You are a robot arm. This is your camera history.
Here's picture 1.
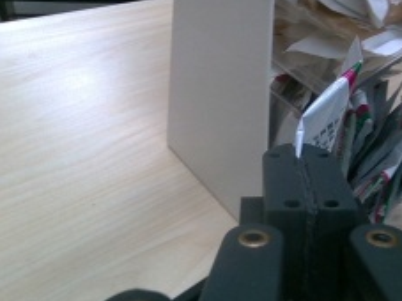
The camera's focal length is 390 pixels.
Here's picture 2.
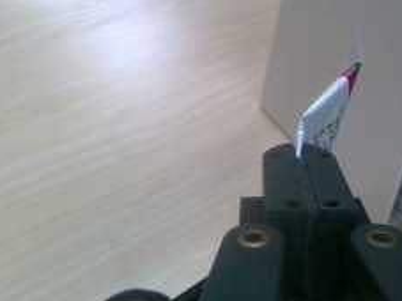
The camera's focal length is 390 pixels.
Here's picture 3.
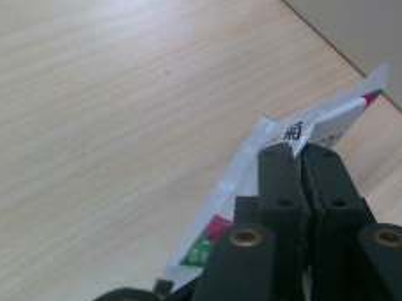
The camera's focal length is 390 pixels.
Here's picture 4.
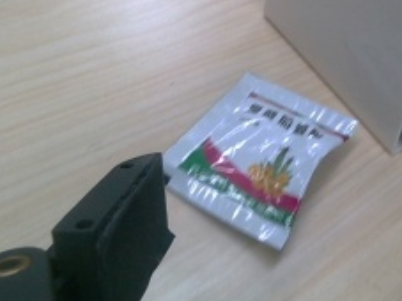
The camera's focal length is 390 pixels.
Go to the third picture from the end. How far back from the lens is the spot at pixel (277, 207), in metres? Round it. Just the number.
0.08
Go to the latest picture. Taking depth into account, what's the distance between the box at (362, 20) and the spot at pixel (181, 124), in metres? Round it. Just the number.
0.10
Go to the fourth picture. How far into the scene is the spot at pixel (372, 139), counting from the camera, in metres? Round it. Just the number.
0.20
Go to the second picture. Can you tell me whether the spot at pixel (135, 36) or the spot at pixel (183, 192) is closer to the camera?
spot at pixel (183, 192)
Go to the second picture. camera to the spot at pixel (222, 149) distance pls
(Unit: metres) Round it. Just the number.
0.25
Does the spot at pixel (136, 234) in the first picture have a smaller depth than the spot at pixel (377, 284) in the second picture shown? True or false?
False
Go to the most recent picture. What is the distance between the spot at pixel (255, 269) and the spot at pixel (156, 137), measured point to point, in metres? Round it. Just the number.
0.08
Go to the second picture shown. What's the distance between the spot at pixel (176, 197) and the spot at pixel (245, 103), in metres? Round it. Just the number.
0.09
